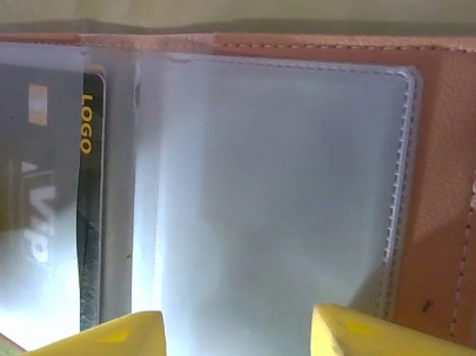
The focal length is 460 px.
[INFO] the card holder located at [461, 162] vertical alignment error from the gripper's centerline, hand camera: 1.4 inches up.
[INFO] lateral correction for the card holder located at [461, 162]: Right.
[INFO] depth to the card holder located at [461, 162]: 3.3 inches.
